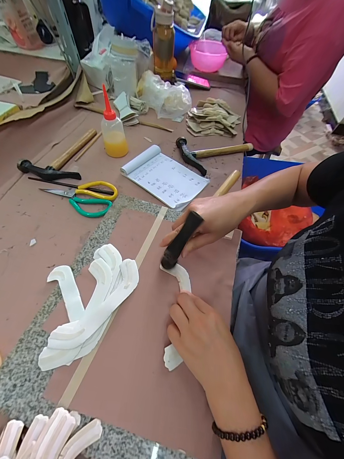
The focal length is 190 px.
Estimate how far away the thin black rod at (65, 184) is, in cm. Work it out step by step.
Opposite edges: (28, 177), (113, 193)
Real size across the view ≈ 22.2 cm
Size in pixels = √((113 − 28)² + (193 − 177)²) = 86 px
Distance = focal length × real size ÷ size in pixels = 190 × 22.2 ÷ 86 = 49.0 cm
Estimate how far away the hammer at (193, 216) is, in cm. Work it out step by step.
Opposite edges: (235, 170), (163, 269)
Real size across the view ≈ 20.8 cm
Size in pixels = √((235 − 163)² + (269 − 170)²) = 122 px
Distance = focal length × real size ÷ size in pixels = 190 × 20.8 ÷ 122 = 32.4 cm
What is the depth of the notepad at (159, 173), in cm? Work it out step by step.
Opposite edges: (136, 156), (195, 197)
Real size across the view ≈ 19.3 cm
Size in pixels = √((195 − 136)² + (197 − 156)²) = 72 px
Distance = focal length × real size ÷ size in pixels = 190 × 19.3 ÷ 72 = 50.9 cm
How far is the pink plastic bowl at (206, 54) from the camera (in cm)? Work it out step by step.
Opposite edges: (190, 56), (227, 56)
Real size across the view ≈ 18.2 cm
Size in pixels = 227 − 190 = 37 px
Distance = focal length × real size ÷ size in pixels = 190 × 18.2 ÷ 37 = 93.5 cm
